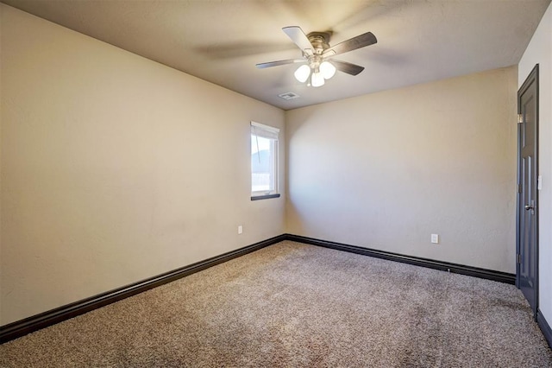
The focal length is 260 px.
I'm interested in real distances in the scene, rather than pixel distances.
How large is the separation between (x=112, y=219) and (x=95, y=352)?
1118 mm

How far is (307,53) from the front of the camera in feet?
7.27

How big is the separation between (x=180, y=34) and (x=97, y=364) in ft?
8.33

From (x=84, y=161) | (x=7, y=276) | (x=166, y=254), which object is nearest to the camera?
(x=7, y=276)

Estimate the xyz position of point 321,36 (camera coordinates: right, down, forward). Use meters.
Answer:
(0.39, -1.27, 2.25)

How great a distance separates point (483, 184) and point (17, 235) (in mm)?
4491

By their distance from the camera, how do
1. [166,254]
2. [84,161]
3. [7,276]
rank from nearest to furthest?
[7,276]
[84,161]
[166,254]

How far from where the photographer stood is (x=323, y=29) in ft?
7.20

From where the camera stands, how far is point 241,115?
3.92 metres

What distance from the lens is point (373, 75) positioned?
3141 millimetres

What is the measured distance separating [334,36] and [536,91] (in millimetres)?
1731

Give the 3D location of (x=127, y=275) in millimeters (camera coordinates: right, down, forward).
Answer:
(-1481, 906, 2598)

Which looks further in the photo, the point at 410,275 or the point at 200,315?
the point at 410,275

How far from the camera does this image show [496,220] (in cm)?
297

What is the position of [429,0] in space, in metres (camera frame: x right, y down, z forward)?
(1.08, -1.29, 1.83)

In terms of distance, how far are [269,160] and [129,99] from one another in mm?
2437

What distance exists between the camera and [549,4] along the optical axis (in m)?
1.84

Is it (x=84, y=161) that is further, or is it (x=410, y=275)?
(x=410, y=275)

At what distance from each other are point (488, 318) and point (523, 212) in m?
1.18

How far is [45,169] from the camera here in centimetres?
207

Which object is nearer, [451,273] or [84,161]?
[84,161]

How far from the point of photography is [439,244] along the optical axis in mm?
3326

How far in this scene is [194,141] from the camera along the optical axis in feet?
10.6
